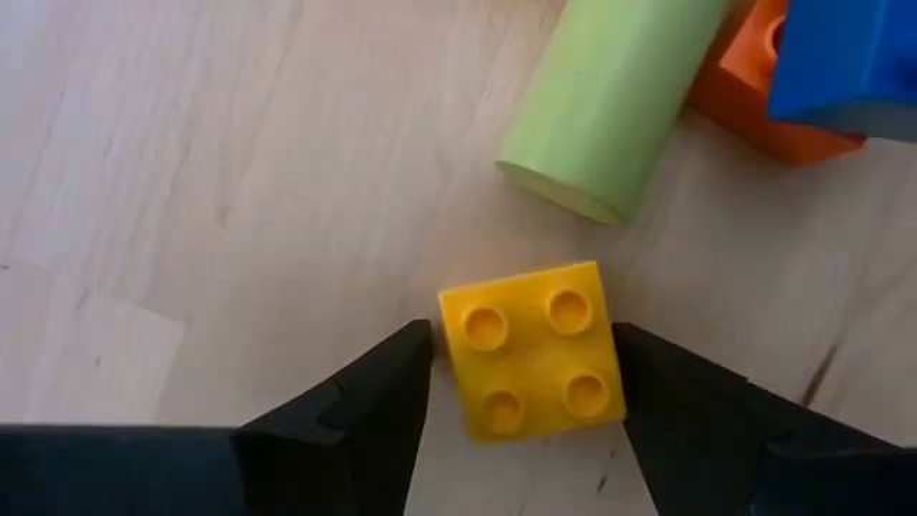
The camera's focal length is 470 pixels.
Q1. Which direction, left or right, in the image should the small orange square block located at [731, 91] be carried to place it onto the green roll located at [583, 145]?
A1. left

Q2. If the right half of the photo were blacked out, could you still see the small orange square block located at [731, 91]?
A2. no

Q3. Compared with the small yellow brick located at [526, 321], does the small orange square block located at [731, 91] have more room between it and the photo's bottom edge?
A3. yes

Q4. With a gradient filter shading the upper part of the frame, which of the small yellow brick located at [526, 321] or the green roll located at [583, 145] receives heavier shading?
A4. the green roll

